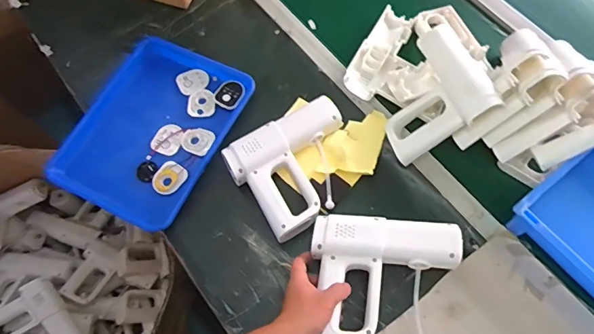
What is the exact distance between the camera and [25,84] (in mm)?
1698

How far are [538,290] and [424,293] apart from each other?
0.563 ft

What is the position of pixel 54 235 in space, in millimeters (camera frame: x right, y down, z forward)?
(-777, 221, 1416)

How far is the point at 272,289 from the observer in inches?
27.97

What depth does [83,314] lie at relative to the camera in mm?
1266

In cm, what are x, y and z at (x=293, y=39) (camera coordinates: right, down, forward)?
(-0.8, -26.5, 91.4)

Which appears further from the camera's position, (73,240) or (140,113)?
(73,240)

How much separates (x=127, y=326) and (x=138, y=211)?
71.0 cm

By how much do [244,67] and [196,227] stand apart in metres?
0.344

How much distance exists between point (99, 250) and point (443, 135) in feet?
3.630

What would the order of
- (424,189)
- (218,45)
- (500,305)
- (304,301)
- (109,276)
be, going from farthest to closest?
(109,276), (218,45), (424,189), (500,305), (304,301)

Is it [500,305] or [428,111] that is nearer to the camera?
[500,305]

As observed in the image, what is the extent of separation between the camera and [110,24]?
1.188 meters

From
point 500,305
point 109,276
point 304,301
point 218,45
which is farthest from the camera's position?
point 109,276

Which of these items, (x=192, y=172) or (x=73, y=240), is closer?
(x=192, y=172)

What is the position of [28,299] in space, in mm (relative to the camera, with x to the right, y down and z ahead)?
(-728, 360, 1199)

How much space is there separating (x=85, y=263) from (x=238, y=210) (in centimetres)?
78.9

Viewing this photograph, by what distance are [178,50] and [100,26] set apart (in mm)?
447

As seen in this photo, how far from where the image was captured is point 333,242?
64.1 cm

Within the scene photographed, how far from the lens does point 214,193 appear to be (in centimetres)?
75.6

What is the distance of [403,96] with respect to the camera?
763 millimetres

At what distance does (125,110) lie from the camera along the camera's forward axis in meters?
0.847

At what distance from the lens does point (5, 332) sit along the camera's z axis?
119.1cm
